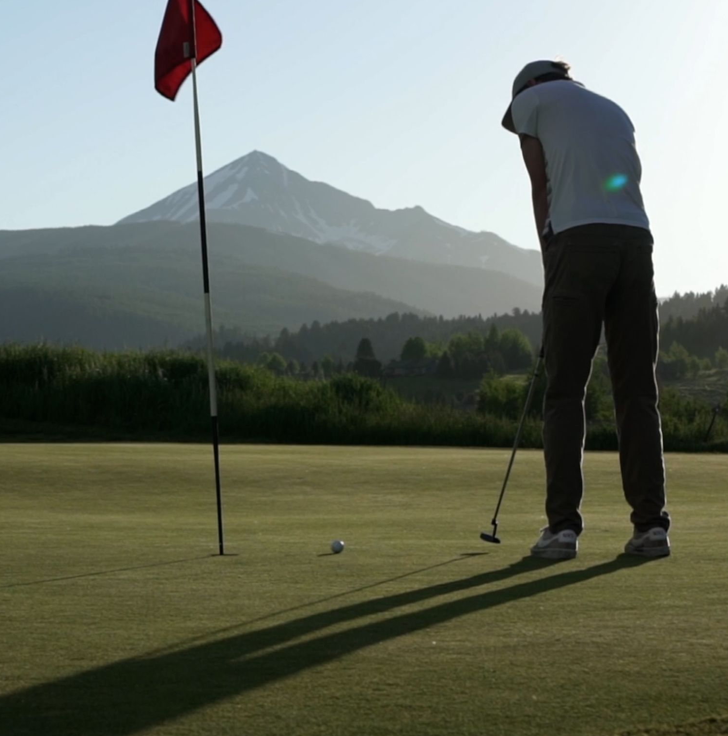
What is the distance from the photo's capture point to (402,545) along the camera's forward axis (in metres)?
6.30

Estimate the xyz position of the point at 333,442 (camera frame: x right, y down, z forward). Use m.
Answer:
(-0.43, 1.07, 19.51)

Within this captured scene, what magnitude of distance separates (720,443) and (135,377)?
9.45 m

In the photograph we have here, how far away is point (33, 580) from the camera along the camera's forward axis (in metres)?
5.01

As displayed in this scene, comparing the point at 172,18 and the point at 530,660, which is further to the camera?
the point at 172,18

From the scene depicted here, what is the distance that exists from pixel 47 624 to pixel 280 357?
6109 cm

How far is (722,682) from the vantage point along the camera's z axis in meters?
3.10

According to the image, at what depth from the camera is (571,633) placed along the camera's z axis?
3.72 m

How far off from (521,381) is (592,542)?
152 ft

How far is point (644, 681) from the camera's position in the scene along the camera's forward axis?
3124 millimetres

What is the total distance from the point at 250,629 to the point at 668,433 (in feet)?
53.0

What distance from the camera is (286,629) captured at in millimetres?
3859

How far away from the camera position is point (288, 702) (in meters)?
2.97

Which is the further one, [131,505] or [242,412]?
[242,412]

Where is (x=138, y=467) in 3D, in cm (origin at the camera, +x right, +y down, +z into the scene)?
(-190, 84, 1137)

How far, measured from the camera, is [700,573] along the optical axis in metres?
4.91

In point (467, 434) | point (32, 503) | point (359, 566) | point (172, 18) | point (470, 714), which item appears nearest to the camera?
point (470, 714)

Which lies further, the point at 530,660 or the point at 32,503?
the point at 32,503

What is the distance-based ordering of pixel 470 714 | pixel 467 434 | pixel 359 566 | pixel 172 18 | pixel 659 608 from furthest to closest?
pixel 467 434, pixel 172 18, pixel 359 566, pixel 659 608, pixel 470 714

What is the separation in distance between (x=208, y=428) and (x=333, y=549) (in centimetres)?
1478

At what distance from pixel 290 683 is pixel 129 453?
10024 mm

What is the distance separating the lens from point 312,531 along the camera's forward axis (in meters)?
7.25

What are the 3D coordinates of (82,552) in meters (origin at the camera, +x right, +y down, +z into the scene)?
(-1.25, 0.82, 5.97)
